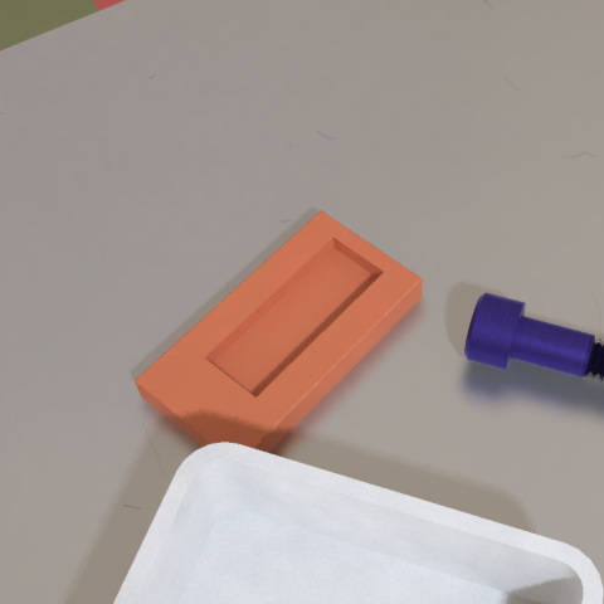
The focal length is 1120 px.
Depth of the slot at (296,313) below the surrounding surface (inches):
0.3
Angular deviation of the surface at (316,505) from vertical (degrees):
0
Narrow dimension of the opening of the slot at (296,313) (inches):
1.0
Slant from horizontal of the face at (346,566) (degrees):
0
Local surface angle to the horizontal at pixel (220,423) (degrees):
0
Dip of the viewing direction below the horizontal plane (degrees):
56
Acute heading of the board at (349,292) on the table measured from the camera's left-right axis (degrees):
47
